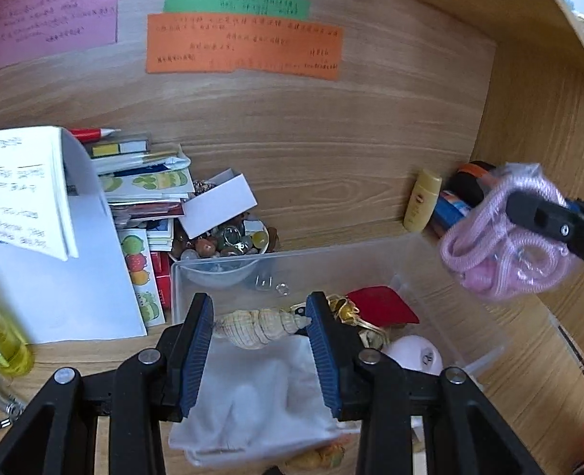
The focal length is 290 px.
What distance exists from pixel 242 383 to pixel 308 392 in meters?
0.035

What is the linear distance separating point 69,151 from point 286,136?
0.246 meters

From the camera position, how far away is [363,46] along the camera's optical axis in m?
0.286

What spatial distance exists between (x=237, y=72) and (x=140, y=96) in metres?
0.100

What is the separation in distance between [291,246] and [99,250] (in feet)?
0.834

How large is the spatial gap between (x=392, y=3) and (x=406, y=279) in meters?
0.338

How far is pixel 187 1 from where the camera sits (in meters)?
0.193

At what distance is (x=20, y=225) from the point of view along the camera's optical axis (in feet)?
0.343

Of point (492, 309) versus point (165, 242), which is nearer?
point (165, 242)

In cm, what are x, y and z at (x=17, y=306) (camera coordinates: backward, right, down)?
(-17.0, -24.0, 6.6)

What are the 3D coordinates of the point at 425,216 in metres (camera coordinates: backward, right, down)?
(-0.427, 0.210, -0.030)

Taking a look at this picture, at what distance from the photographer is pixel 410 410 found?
5.8cm

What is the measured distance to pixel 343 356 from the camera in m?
0.081

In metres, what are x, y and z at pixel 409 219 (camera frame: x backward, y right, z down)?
(-0.447, 0.191, -0.028)

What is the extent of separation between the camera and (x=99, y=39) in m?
0.180

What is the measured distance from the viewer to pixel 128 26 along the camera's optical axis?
18.6 cm

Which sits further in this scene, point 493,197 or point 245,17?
point 245,17

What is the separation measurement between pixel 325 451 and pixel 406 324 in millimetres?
161

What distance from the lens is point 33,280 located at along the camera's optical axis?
0.545ft

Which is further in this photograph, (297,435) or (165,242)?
(165,242)

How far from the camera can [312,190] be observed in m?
0.379

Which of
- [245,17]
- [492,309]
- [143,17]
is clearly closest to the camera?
[143,17]

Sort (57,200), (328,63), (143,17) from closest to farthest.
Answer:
1. (57,200)
2. (143,17)
3. (328,63)
